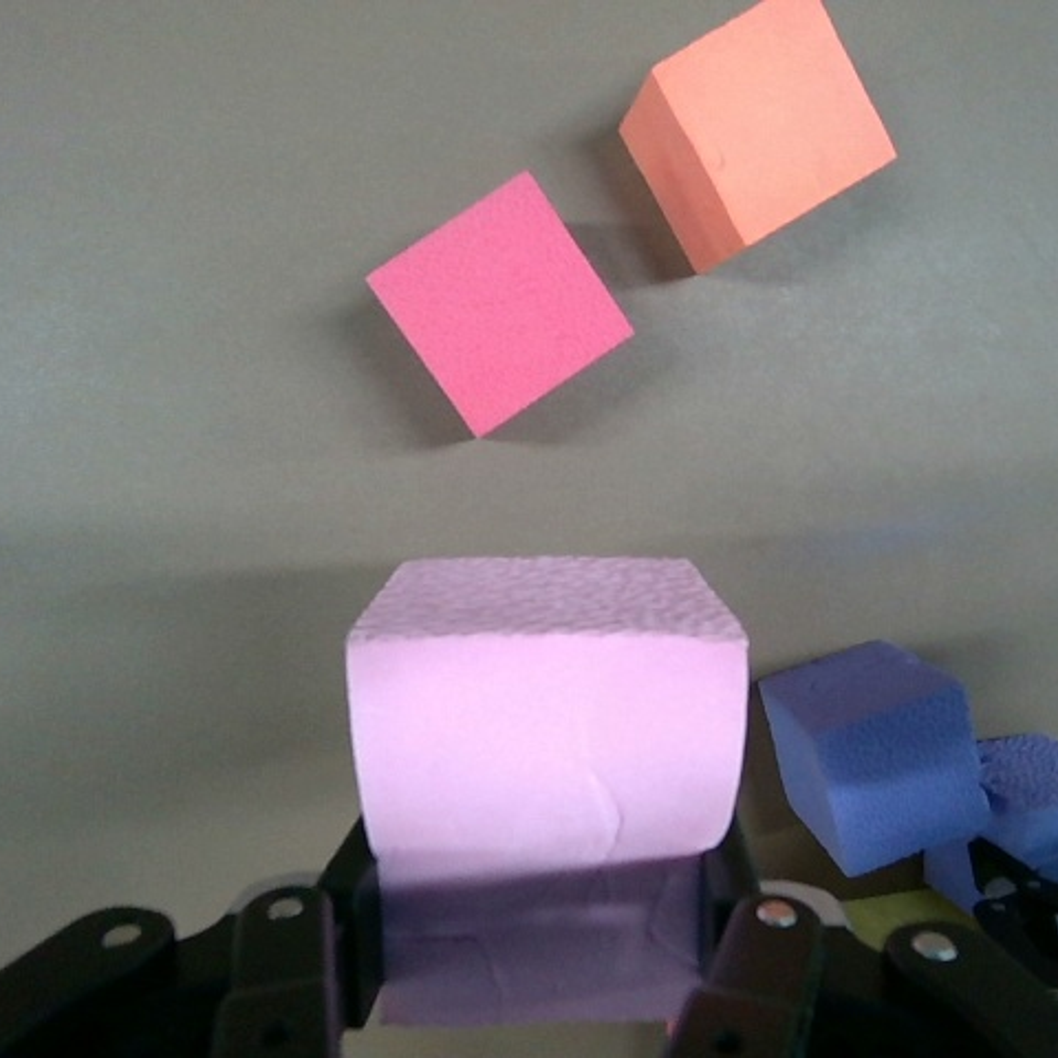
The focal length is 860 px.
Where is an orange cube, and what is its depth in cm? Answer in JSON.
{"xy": [754, 122], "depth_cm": 26.8}
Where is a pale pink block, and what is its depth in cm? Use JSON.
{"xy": [547, 706], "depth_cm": 12.6}
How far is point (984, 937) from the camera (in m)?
0.110
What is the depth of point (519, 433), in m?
0.328
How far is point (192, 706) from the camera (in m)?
0.323
